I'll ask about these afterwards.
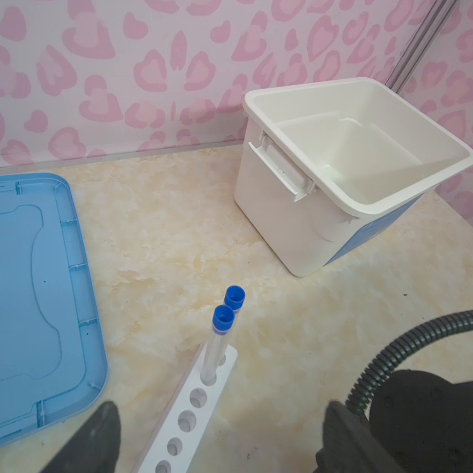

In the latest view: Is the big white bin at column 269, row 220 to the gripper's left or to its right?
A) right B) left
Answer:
A
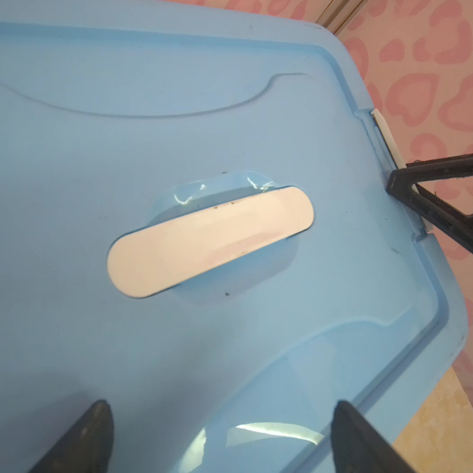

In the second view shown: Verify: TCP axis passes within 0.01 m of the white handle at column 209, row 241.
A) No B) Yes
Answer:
A
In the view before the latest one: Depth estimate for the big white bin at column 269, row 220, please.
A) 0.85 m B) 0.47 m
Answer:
B
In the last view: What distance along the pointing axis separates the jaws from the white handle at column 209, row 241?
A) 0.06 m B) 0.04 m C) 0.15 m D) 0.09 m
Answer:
A
